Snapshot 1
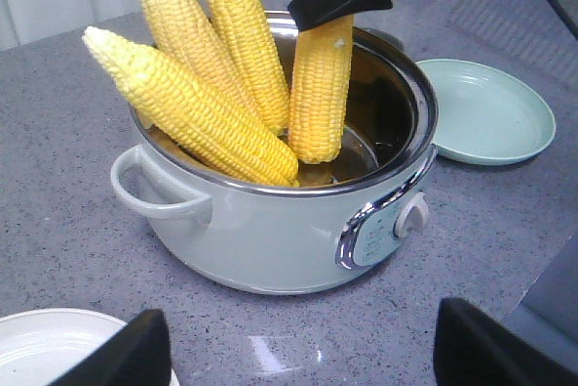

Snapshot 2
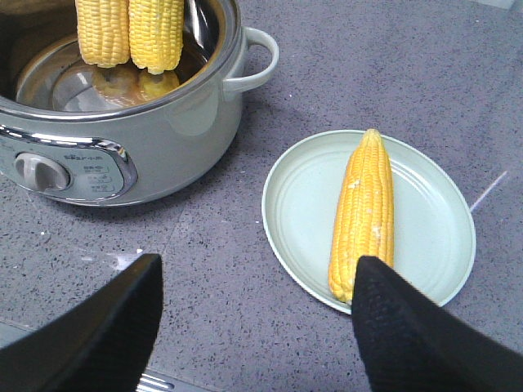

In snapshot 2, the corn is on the right.
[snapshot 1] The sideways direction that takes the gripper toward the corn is left.
